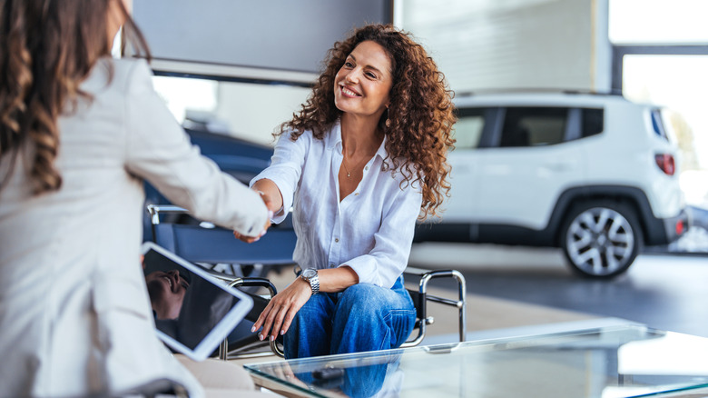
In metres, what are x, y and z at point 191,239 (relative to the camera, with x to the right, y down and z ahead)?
(-0.53, 0.13, 2.44)

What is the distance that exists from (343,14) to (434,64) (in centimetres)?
129

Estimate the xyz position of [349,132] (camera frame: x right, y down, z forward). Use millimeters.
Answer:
(-11, -183, 2061)

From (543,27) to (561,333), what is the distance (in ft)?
18.1

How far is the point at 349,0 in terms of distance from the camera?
3.27 meters

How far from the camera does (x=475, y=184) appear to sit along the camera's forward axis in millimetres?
5645

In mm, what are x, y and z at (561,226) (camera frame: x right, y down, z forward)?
(1537, 205, 5559)

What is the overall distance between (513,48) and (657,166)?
8.18 feet

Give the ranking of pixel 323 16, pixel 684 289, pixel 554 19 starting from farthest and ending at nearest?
pixel 554 19
pixel 684 289
pixel 323 16

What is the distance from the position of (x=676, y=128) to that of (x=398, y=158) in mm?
6149

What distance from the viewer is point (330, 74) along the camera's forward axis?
7.01 ft

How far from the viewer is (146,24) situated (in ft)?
9.30

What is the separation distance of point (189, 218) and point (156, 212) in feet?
2.66

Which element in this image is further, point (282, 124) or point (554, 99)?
point (554, 99)

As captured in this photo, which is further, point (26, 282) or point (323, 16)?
point (323, 16)

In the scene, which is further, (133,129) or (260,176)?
(260,176)

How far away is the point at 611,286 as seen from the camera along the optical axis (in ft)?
16.9

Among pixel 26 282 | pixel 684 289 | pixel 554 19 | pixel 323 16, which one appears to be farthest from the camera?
pixel 554 19

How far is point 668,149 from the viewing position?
5293 mm

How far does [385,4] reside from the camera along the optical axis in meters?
3.38

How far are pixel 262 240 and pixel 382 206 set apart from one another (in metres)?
0.76

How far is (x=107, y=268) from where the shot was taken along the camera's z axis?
0.90 meters

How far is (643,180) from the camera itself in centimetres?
536
